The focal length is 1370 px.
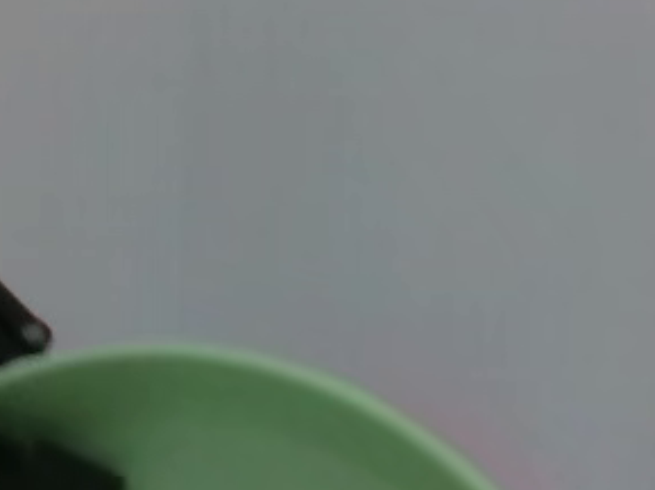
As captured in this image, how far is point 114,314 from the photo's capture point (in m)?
0.671

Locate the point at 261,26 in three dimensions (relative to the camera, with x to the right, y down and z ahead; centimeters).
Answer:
(-2.9, -9.8, 61.3)

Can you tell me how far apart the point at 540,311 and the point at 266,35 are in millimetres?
184

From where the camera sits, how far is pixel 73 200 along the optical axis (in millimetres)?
686

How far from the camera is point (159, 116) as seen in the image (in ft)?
2.137

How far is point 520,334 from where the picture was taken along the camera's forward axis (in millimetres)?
528

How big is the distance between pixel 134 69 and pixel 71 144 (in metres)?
0.055

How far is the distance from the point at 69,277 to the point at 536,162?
0.890 ft

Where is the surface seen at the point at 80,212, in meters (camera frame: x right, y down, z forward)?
(-0.123, -0.016, 0.684)

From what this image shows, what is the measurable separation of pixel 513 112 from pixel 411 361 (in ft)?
0.362

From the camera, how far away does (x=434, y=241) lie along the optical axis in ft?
1.819

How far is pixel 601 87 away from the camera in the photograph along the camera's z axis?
508 mm

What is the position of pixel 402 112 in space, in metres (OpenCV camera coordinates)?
(0.031, -0.055, 0.565)

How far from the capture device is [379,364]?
57.1 centimetres

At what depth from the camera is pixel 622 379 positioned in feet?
1.642

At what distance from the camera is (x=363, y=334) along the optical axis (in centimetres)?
57.7

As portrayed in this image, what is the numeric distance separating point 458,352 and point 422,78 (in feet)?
0.370

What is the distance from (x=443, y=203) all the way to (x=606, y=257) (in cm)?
7.6
